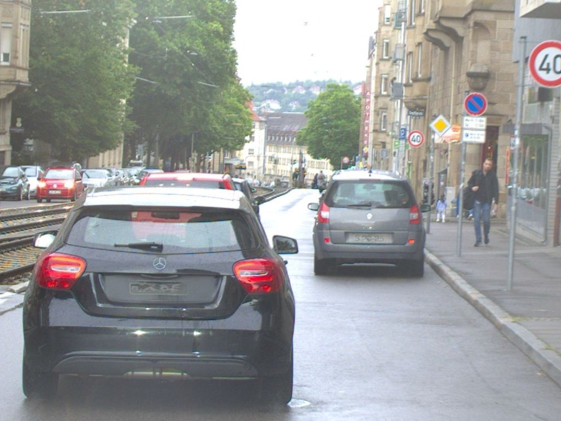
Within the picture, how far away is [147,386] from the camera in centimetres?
1178

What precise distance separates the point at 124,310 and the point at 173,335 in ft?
1.11

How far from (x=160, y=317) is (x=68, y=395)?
0.99 metres

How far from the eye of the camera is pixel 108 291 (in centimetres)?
1156

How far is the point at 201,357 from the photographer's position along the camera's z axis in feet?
38.0

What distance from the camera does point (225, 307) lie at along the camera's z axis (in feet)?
38.2

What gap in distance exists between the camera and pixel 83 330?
11.6 metres

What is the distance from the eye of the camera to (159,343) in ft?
37.9

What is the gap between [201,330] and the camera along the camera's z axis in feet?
38.2

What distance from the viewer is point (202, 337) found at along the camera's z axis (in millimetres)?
11685

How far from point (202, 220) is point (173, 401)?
3.96ft

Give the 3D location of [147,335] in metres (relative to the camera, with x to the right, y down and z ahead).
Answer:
(-0.81, 0.76, 11.59)

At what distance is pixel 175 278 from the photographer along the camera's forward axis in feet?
38.2

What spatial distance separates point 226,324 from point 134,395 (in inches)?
28.0

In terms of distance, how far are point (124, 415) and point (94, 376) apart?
12.9 inches

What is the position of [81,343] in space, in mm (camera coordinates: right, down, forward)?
(-1215, 804, 11605)

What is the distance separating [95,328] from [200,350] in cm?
65

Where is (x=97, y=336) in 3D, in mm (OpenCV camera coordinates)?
(-1121, 767, 11603)
